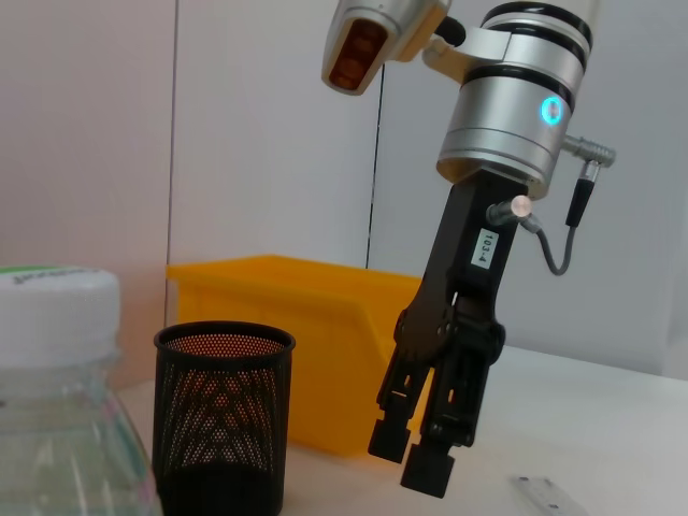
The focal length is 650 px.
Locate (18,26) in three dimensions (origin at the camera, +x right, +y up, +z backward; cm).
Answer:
(-22.1, 16.4, -46.0)

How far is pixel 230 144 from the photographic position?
0.667 metres

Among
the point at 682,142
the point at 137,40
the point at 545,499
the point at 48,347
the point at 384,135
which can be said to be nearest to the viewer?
the point at 48,347

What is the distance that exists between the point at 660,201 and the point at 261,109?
474mm

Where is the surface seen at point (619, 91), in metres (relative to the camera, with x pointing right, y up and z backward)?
(0.335, 0.201, -0.785)

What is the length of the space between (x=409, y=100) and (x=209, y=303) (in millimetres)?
507

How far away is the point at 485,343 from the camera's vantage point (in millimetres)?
320

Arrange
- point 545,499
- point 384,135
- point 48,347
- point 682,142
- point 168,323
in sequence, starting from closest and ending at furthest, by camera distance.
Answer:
point 48,347, point 545,499, point 168,323, point 682,142, point 384,135

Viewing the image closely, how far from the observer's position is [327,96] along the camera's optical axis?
807mm

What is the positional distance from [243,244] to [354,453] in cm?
30.4

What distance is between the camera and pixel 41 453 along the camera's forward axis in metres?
0.143

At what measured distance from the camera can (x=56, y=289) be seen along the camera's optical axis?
0.136m

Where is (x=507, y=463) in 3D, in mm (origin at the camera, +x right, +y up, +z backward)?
(128, -153, -496)

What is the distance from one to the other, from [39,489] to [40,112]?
404 mm

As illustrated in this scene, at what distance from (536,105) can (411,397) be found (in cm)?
16.8

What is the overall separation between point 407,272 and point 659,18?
436 millimetres

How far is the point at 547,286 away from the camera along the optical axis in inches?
33.21

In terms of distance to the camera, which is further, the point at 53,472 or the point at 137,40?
the point at 137,40

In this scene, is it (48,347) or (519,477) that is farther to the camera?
(519,477)

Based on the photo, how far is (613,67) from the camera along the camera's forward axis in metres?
0.785

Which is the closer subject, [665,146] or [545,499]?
[545,499]

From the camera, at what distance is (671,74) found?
75.8 centimetres

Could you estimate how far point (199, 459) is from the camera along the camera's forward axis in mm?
364
